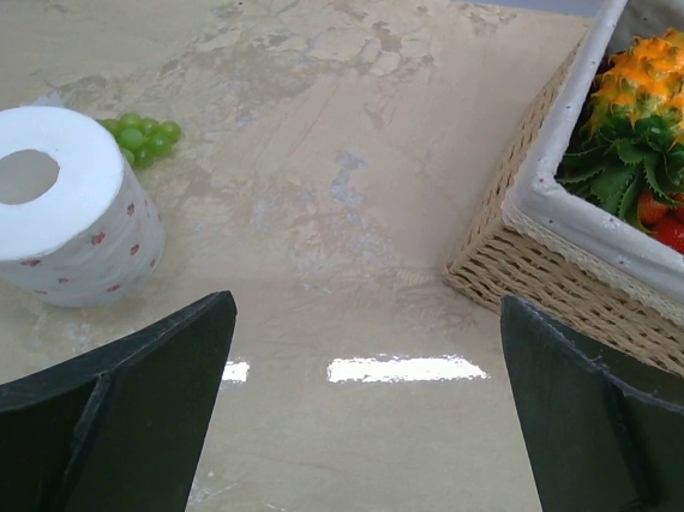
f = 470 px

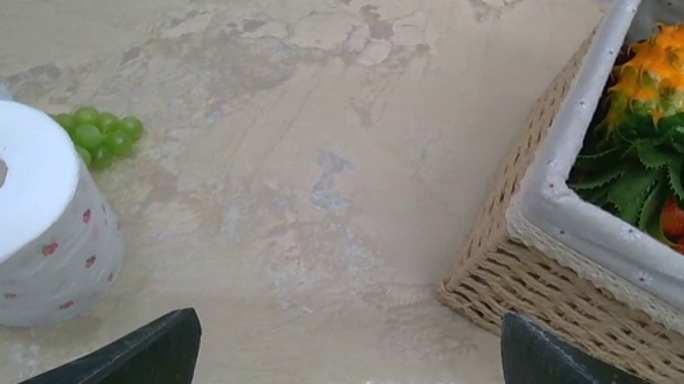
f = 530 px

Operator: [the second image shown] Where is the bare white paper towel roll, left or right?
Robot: Left
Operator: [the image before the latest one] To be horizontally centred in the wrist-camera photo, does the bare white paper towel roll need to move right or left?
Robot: Right
